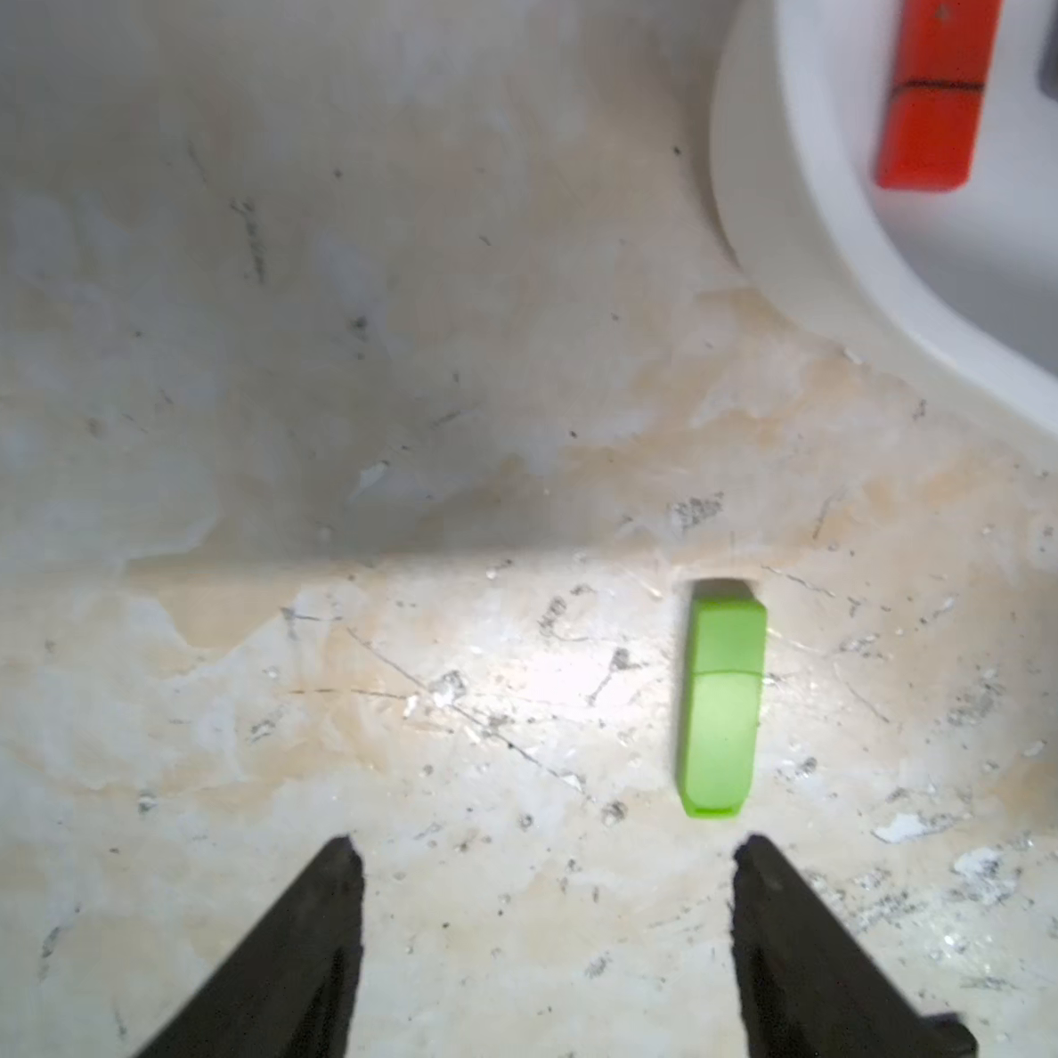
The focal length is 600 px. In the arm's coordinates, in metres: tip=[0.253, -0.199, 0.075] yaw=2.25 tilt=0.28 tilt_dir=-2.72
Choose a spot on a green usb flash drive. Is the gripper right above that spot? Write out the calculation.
Green usb flash drive: at (725, 647)
Where the gripper would land: (553, 675)
Error right in the image ~ 0.043 m
Error up in the image ~ 0.010 m
Image right, in the arm's axes = (cos(yaw), sin(yaw)) = (cos(2.25), sin(2.25)) = (-0.628, 0.778)
Image up, in the arm's axes = (-sin(yaw), cos(yaw)) = (-0.778, -0.628)
Move = error right * image right + error up * image up = 0.043 * (-0.628, 0.778) + 0.010 * (-0.778, -0.628) = (-0.035, 0.027) m
Target = tip + move = (0.253, -0.199) + (-0.035, 0.027) = (0.218, -0.172) m
Distance to move = sqrt((-0.035)**2 + 0.027**2) = 0.044 m
Lined up (within 0.02 m)? 0.044 >= 0.02, so no
